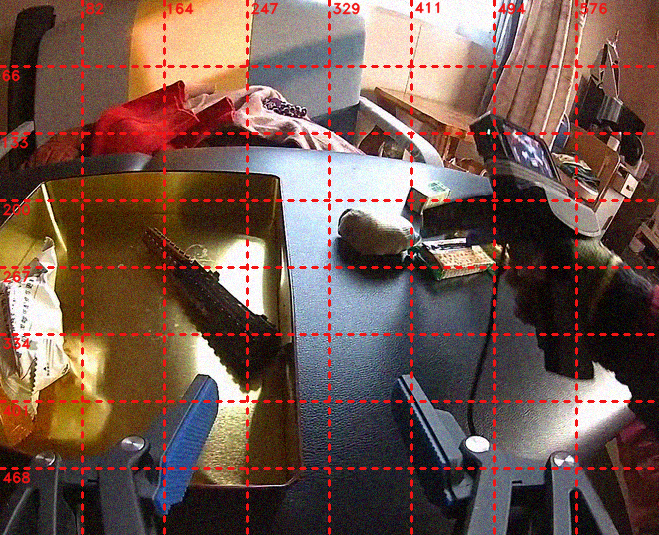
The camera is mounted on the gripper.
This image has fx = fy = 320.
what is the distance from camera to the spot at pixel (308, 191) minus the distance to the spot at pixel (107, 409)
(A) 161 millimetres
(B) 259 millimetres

(B)

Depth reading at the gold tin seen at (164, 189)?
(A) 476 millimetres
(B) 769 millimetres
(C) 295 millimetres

(C)

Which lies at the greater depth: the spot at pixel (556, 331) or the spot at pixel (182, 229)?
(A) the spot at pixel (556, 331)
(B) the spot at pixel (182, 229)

(B)

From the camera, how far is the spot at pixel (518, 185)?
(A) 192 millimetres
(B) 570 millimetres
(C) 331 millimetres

(A)

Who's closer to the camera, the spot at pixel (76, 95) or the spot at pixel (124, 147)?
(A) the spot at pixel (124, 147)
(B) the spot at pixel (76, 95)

(A)

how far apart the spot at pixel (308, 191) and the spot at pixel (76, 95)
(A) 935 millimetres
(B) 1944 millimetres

(A)

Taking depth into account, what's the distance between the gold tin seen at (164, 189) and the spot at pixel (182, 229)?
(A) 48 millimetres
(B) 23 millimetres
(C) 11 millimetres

(A)

